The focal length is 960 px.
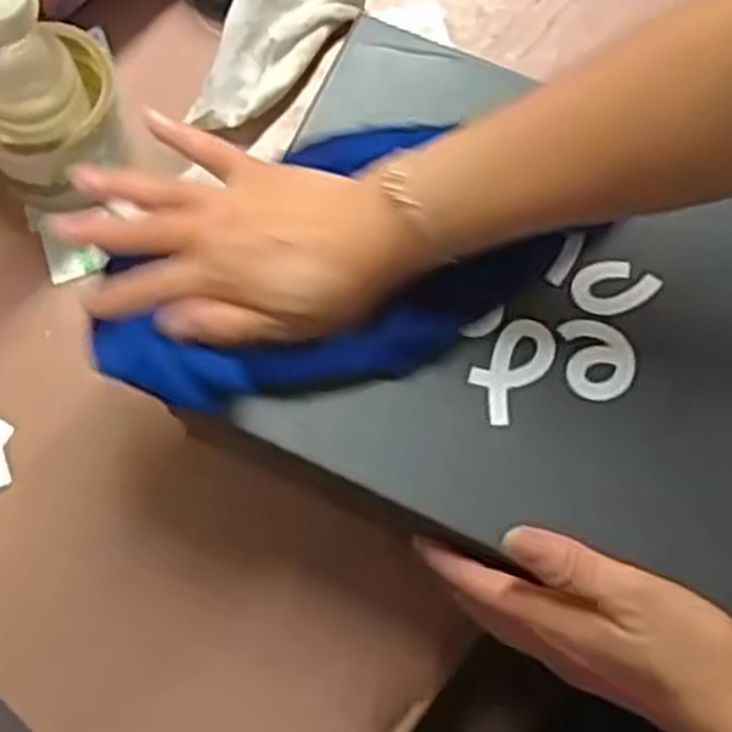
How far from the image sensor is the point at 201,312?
1.430 ft

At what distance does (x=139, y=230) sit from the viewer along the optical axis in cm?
44.2

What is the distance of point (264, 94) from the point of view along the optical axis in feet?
1.959

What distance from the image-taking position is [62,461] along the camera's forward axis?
544 millimetres

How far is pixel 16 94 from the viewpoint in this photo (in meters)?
0.490

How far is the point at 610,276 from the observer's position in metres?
0.490

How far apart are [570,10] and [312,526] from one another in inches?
15.27

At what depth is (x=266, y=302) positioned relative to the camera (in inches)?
17.00

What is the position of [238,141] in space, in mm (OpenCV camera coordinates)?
(-85, -150, 614)

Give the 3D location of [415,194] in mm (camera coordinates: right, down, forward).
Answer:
(21, -77, 424)

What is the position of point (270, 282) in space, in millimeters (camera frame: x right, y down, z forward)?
(-44, -39, 428)

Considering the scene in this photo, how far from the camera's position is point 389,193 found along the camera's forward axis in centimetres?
42.5

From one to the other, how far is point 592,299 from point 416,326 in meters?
0.094

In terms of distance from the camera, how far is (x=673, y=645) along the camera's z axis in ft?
1.346
